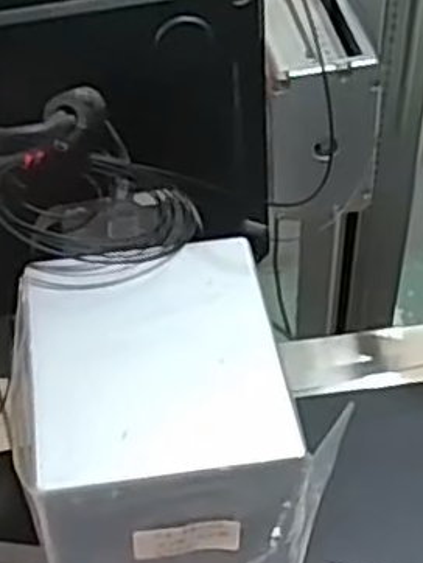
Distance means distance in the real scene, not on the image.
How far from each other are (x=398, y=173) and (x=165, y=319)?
489mm

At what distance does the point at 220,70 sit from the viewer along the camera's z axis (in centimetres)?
43.0

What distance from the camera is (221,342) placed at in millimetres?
359

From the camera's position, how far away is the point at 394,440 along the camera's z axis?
0.600 meters

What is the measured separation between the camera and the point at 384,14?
698mm

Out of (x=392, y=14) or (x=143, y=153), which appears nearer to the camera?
(x=143, y=153)

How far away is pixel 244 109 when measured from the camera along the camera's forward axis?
0.450 m

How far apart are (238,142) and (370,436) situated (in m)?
0.235

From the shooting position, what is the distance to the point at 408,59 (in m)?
0.735

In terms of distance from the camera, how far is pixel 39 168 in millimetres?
427

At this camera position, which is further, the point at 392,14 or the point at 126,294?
the point at 392,14

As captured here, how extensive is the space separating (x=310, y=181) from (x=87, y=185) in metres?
0.265

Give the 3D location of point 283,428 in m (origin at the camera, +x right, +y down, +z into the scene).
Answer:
(0.026, 0.052, 0.331)

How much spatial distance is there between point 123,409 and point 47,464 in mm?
34

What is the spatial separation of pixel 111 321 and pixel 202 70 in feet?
0.437

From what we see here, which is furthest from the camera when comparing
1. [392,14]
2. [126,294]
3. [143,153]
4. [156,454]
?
[392,14]

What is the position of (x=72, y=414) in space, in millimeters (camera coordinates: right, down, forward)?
(-50, 48, 333)

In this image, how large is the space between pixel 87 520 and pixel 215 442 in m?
0.053

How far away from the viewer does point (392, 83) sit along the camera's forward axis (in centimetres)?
74.5

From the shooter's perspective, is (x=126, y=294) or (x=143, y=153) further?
(x=143, y=153)

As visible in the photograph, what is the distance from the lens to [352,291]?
0.895 meters

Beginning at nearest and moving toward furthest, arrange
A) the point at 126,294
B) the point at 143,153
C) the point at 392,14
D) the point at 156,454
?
the point at 156,454, the point at 126,294, the point at 143,153, the point at 392,14

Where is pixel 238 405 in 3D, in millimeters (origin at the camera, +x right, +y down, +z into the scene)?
(10, 45, 338)
